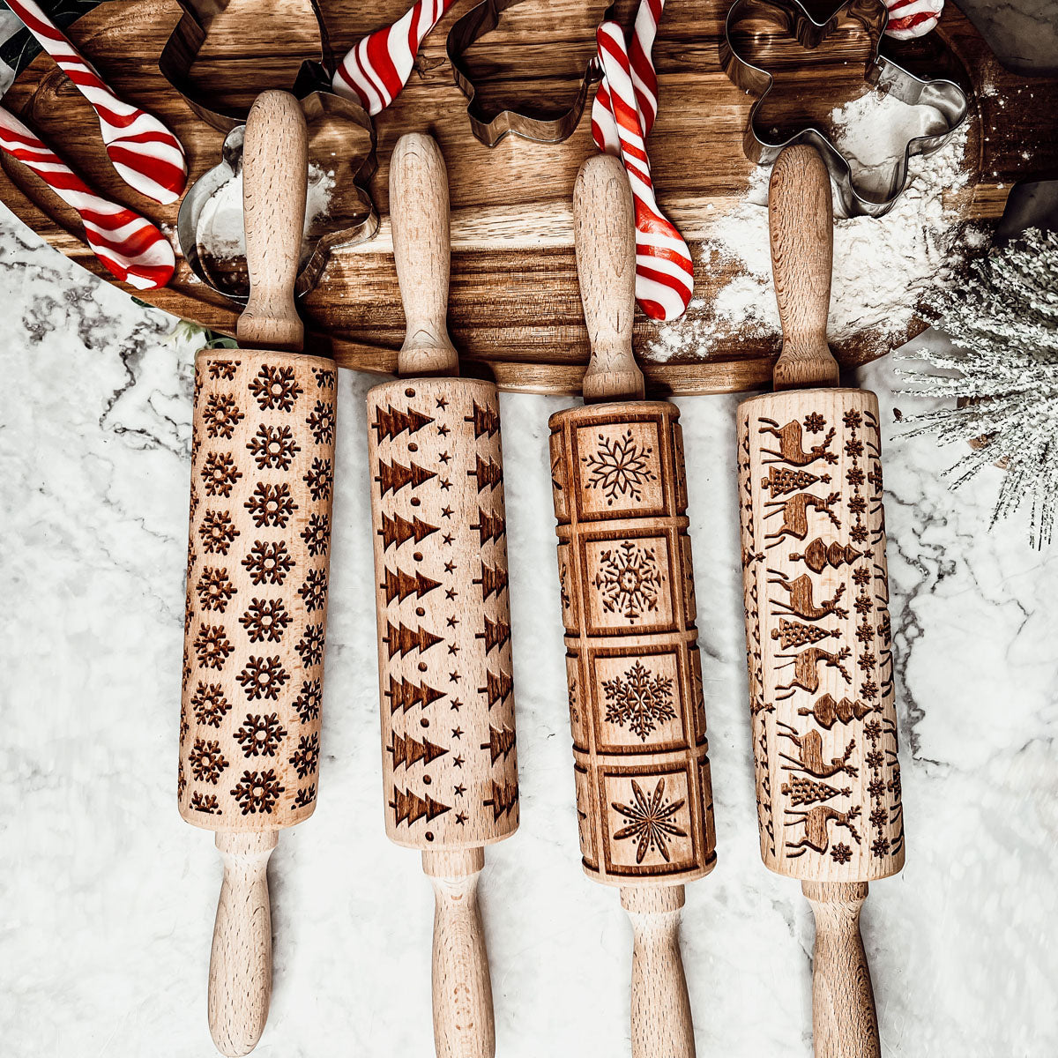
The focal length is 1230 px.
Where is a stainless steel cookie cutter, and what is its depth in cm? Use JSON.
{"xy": [329, 240], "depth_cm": 52.5}
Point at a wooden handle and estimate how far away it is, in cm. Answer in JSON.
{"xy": [273, 220], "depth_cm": 49.7}
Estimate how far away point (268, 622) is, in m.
0.49
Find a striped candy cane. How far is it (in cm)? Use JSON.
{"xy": [629, 146], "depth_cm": 50.5}
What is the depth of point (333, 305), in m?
0.53
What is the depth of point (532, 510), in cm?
54.8
